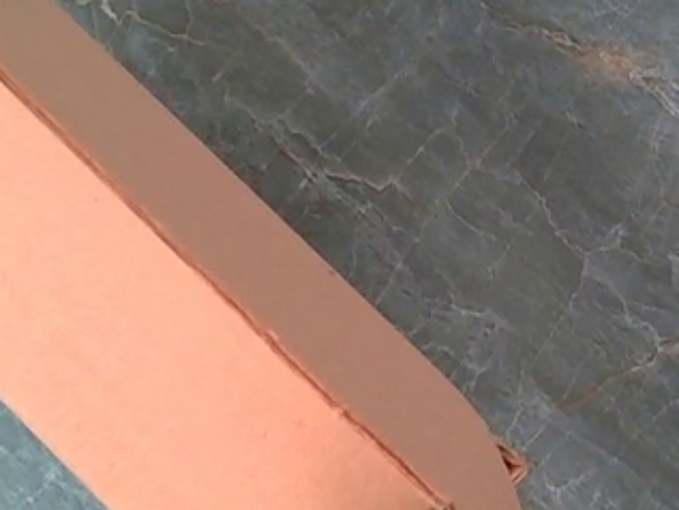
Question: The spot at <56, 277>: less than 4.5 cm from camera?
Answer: No

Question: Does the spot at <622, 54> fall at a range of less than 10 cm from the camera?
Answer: No

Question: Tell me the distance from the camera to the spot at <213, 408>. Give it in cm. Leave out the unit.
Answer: 10.5

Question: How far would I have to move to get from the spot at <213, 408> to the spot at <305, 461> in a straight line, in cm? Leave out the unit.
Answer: 1.3

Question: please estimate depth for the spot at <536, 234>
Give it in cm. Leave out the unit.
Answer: 22.6

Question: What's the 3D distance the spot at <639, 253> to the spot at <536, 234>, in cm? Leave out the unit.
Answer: 2.9

